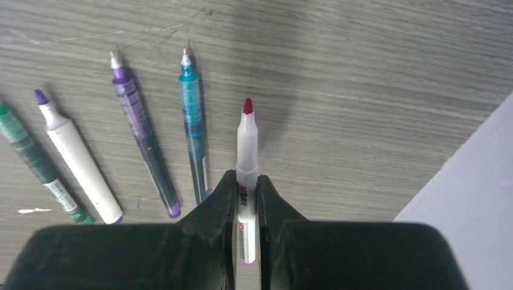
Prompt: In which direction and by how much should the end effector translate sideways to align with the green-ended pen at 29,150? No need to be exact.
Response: 13 cm left

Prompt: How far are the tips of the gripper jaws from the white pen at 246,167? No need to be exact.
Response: 3 cm

